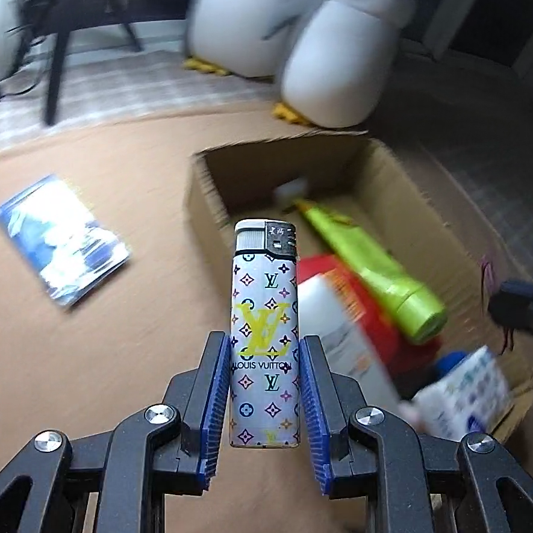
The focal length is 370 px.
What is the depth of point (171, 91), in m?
0.393
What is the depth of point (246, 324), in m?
0.119
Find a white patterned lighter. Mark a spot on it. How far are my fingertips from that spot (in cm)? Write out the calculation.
Where the fingertips would meet: at (263, 342), depth ≈ 13.1 cm
White patterned lighter: at (265, 293), depth ≈ 12.3 cm
Forward = object depth - fingertip depth = 12.3 - 13.1 = -0.8 cm
Right of the fingertips ≈ 0.1 cm
Down from the fingertips ≈ -1.9 cm
Total distance = sqrt(forward^2 + right^2 + down^2) = sqrt((-0.8)^2 + 0.1^2 + (-1.9)^2) = 2.1 cm
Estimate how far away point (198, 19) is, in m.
0.389
